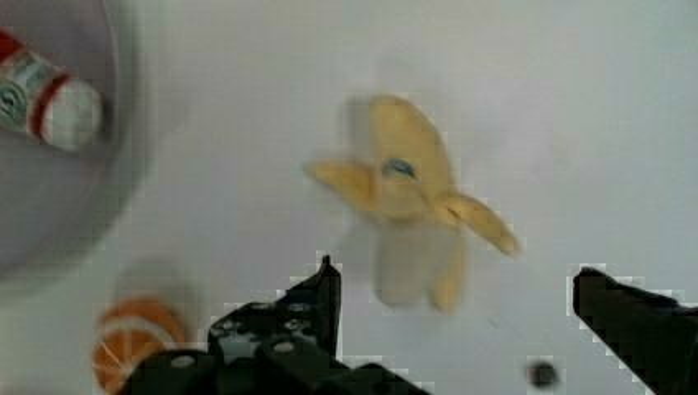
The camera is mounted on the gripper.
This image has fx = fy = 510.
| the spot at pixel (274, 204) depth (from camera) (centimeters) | 29.1 |
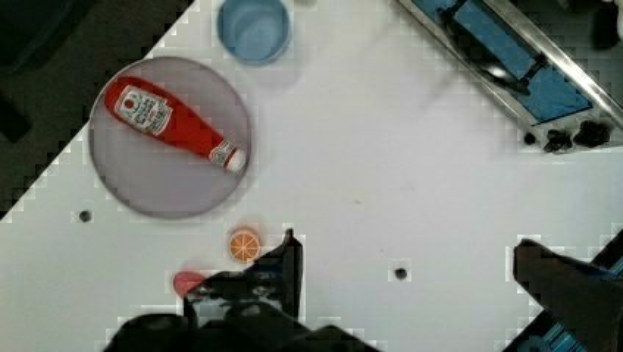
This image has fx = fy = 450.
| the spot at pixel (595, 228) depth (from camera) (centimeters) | 63.5 |
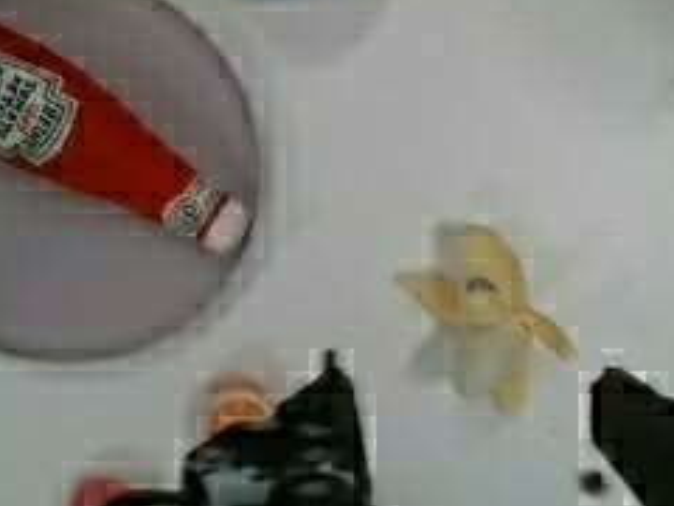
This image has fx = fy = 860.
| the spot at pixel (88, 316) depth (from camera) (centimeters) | 55.2 |
